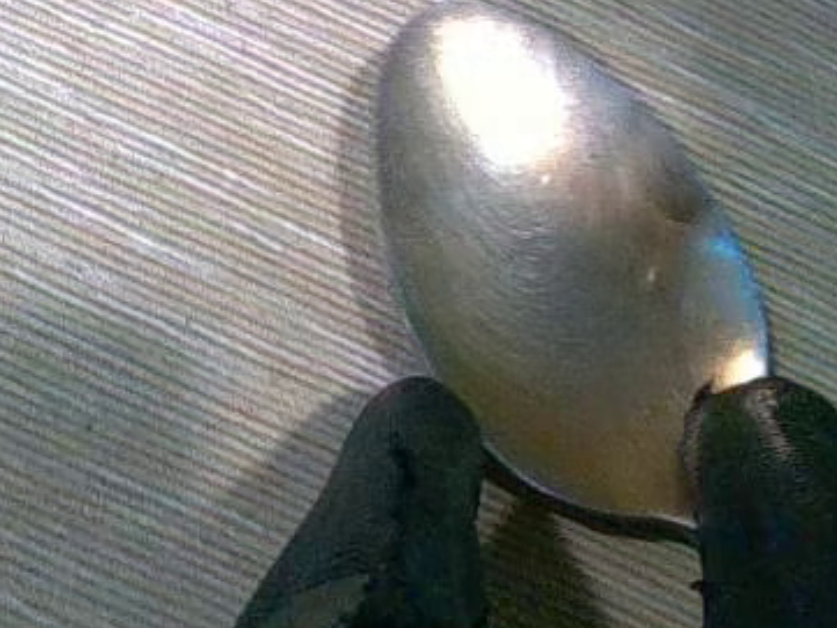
1. Roughly how long would you say the spoon at (x=576, y=286) is? In m, please.
It's about 0.06 m long.
2. the spoon at (x=576, y=286) how wide
In m, please.
Somewhere near 0.04 m.
3. Tell me the distance from the camera to the spoon at (x=576, y=286). In m, please.
0.11 m.
